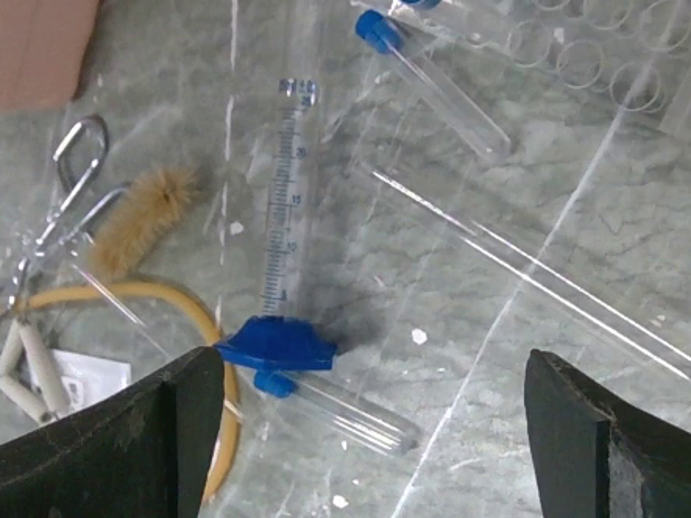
<question>How far left or right should I steer the arm to line up with the tan-bristled brush? Report lengths in centimetres. Leave out the unit. Positive means right.</question>
<answer>-11.6</answer>
<question>how far do the fingers have to go forward to get to the tan-bristled brush
Report lengths in centimetres. Leave out the unit.</question>
<answer>15.7</answer>
